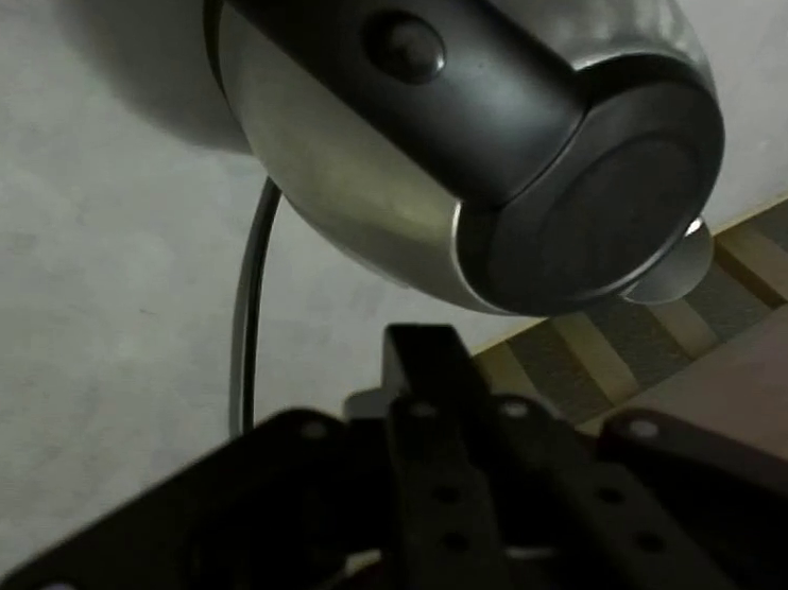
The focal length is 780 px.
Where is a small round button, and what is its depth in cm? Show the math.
Location: (406, 49)
Endpoints: (368, 31), (444, 64)
Span in the image = sqrt((444 - 368)**2 + (64 - 31)**2) = 83 px
Actual span ~ 1.9 cm
Depth = focal length * actual span / span in the image = 780 * 1.9 / 83 = 17.9 cm
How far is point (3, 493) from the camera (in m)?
0.53
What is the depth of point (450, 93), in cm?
18.3
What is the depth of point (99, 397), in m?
0.50
